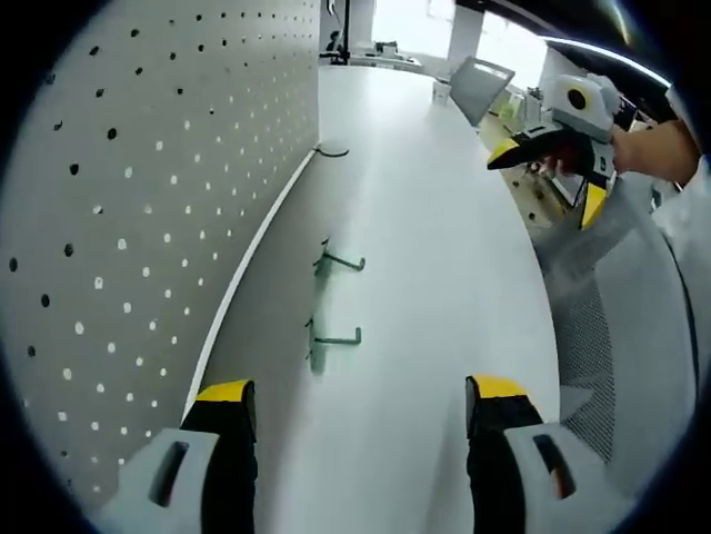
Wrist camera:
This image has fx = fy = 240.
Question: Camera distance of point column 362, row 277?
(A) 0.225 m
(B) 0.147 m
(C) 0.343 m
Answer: A

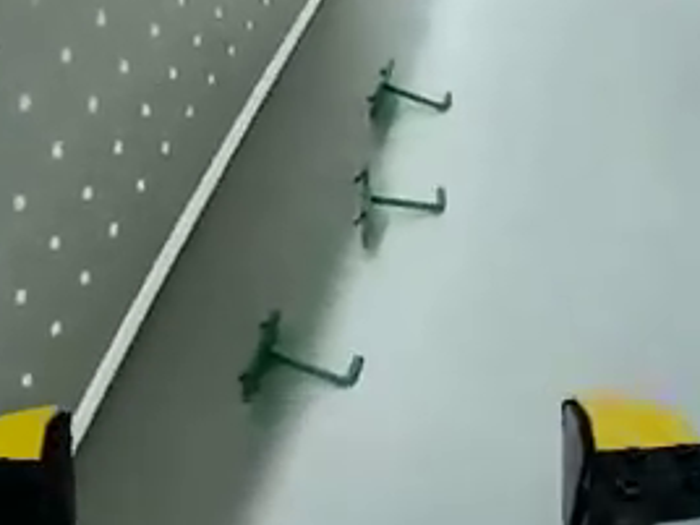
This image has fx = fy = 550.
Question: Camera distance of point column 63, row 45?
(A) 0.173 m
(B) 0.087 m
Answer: A

